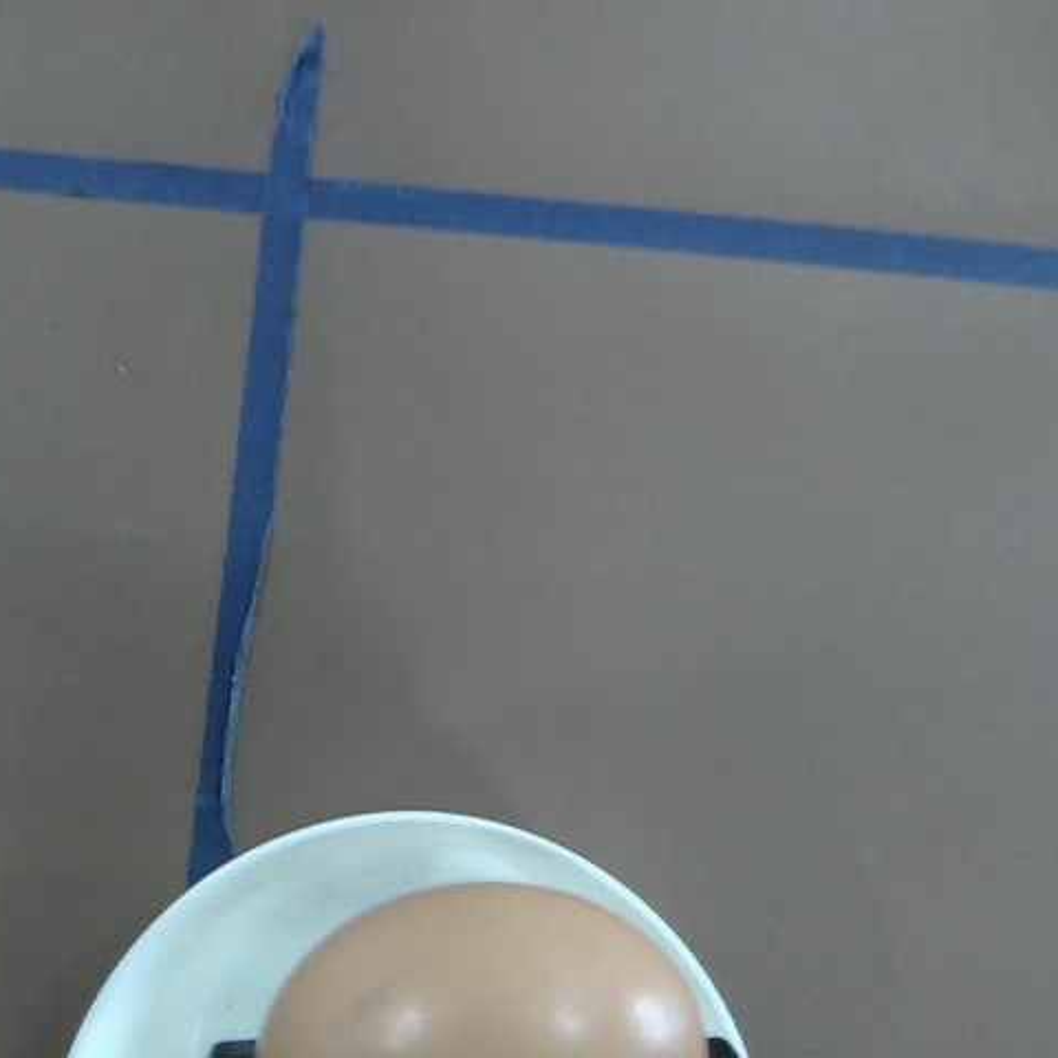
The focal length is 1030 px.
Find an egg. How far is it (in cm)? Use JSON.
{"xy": [457, 970], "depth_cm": 16.6}
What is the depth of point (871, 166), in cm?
24.3
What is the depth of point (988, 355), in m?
0.238
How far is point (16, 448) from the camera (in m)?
0.231
